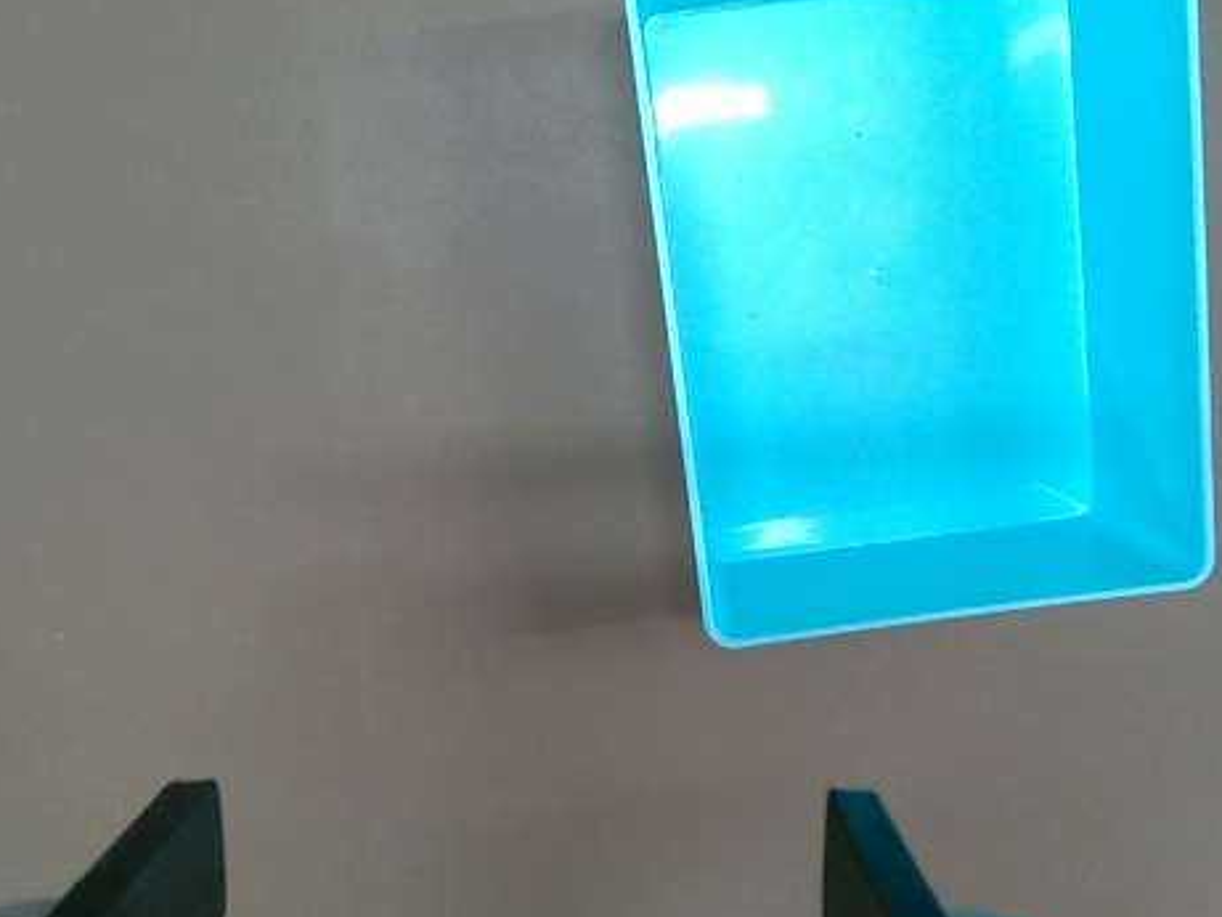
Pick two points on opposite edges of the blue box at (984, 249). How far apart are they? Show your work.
Actual span: about 25.7 cm
Edge pixels: (663, 291), (1205, 221)
Span in pixels = sqrt((1205 - 663)^2 + (291 - 221)^2) = 547 px
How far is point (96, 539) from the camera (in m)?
0.58
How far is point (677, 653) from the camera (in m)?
0.59
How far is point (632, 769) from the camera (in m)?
0.60
